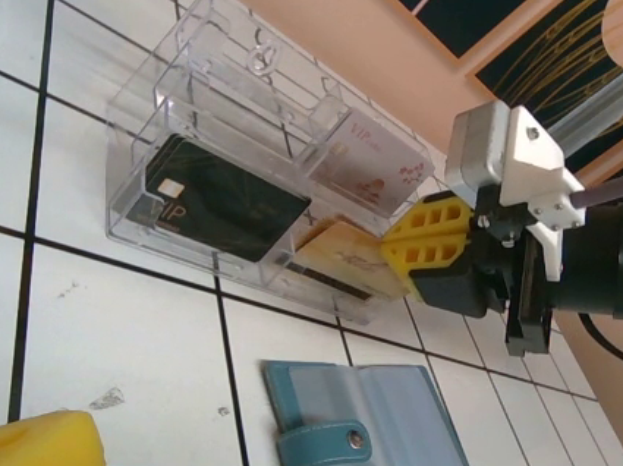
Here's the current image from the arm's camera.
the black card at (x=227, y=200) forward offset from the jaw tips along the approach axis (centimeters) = 20.6
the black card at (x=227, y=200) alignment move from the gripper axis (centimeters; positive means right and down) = -8.0, 4.8
